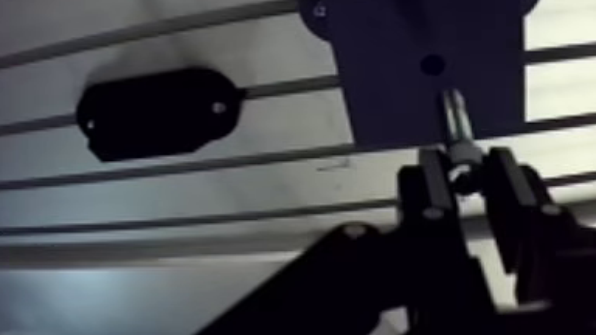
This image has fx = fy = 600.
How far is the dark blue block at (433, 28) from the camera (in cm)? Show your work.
Actual size ≈ 7.6 cm
Edge pixels: (327, 42), (525, 17)
Size in pixels = √((525 - 327)² + (42 - 17)²) = 200 px
Depth = focal length · actual size / size in pixels = 600 · 7.6 / 200 = 22.8 cm
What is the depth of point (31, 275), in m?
0.431
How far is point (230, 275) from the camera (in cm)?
42.2
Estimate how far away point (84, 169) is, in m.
0.369
